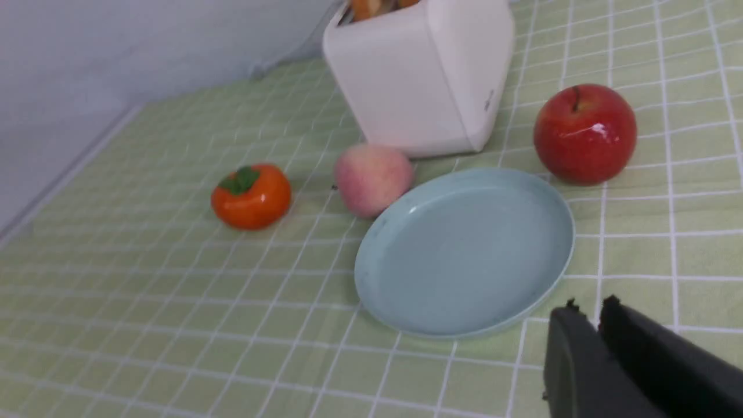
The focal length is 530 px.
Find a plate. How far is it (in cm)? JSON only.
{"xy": [465, 250], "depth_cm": 45.2}
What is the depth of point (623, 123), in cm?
40.7
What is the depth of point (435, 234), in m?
0.480
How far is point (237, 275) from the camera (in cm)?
56.4
